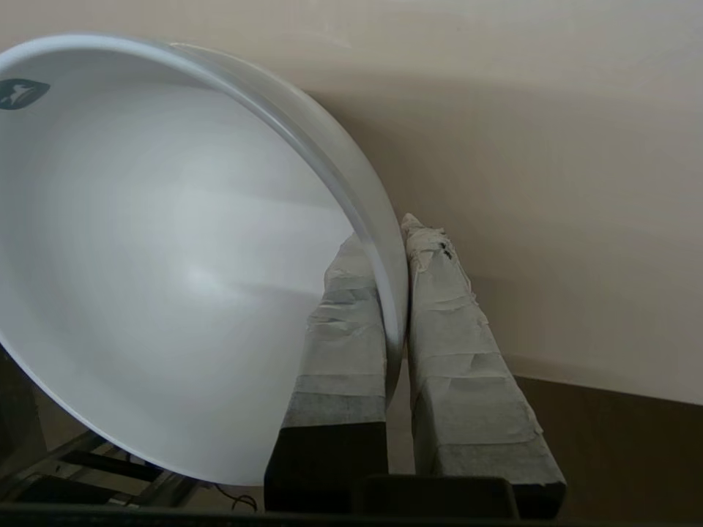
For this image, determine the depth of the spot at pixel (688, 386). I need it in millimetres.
Approx. 185 millimetres
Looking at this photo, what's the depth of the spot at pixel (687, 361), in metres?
Approx. 0.179 metres
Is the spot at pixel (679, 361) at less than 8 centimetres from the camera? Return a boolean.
False
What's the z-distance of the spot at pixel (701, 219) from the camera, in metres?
Approx. 0.160 metres
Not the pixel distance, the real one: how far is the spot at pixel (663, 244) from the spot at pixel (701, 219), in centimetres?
Approx. 1.4 centimetres
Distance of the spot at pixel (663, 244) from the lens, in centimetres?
Approx. 16.7 centimetres
